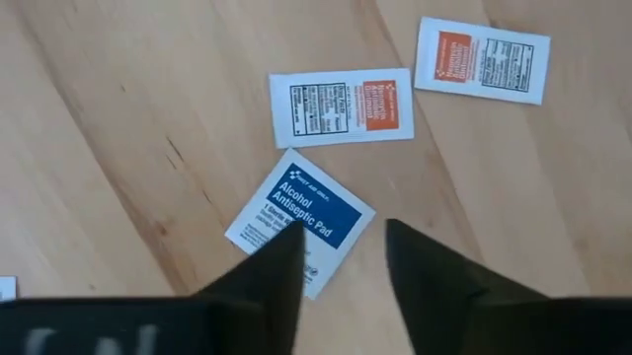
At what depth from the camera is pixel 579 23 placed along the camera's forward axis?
15.0cm

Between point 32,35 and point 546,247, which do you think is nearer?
point 32,35

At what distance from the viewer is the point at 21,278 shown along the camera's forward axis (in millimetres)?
137

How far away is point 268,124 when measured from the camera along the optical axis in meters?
0.141

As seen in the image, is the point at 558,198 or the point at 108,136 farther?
the point at 558,198

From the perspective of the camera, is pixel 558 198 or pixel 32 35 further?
pixel 558 198

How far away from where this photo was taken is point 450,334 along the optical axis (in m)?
0.065

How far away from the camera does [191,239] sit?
0.142 metres

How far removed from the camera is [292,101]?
0.462 ft

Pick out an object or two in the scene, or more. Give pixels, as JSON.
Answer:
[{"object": "blue-print alcohol pad packet", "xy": [302, 216]}]

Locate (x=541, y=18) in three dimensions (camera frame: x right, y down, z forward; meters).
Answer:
(0.105, -0.076, 0.148)

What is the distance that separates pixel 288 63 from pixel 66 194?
0.111m

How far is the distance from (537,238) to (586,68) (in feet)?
0.281

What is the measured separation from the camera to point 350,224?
0.148 m

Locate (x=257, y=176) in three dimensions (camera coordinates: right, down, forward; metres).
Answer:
(-0.027, -0.002, 0.143)

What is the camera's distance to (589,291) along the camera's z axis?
16.4cm

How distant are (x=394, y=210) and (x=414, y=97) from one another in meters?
0.053

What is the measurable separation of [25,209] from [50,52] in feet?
0.219
